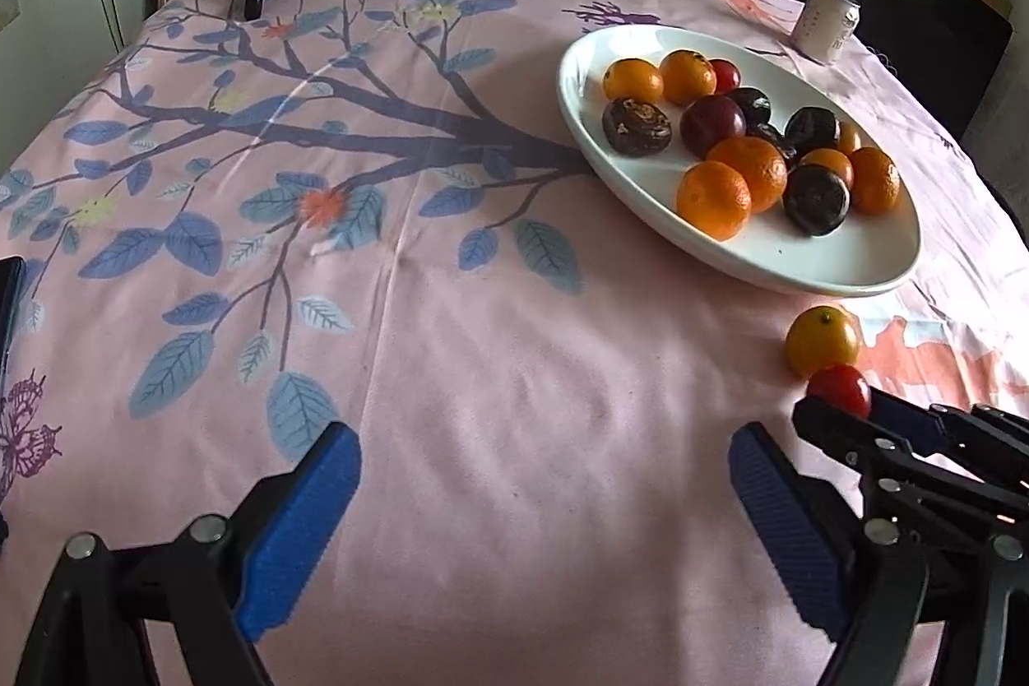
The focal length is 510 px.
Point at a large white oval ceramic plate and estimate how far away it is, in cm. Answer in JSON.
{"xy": [864, 257], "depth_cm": 26.4}
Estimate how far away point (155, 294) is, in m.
0.18
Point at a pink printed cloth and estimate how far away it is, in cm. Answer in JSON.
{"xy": [344, 208], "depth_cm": 22.7}
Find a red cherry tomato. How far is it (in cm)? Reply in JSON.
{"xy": [841, 387], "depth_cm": 17.5}
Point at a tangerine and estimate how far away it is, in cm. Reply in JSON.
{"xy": [714, 201], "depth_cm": 22.3}
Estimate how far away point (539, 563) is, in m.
0.15
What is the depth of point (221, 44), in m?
0.32
